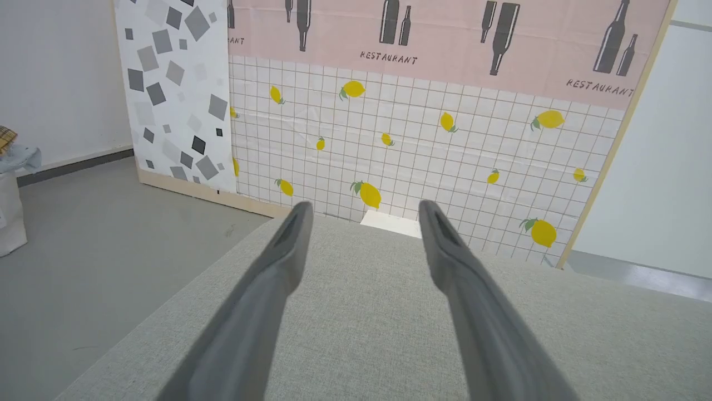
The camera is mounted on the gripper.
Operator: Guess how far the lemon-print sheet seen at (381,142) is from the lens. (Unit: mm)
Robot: 889 millimetres.
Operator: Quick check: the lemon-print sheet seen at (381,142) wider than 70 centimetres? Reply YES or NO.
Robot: NO.
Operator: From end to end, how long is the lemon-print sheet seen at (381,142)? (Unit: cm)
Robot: 120.2 centimetres.
